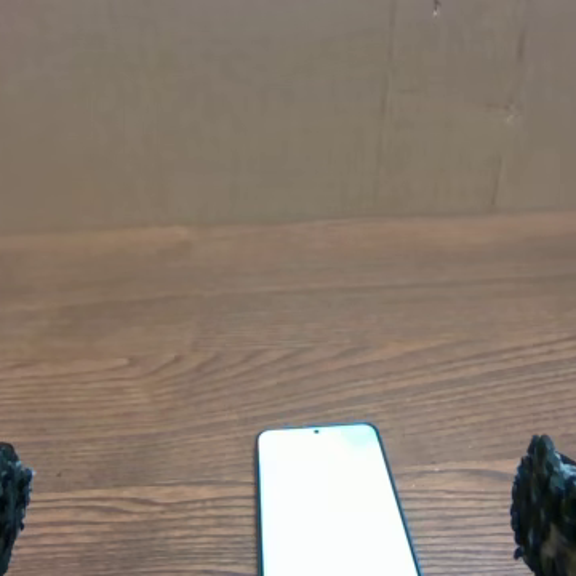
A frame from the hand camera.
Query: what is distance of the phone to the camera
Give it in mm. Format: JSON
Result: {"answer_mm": 270}
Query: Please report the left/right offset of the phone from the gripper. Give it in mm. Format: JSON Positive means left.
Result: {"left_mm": -29}
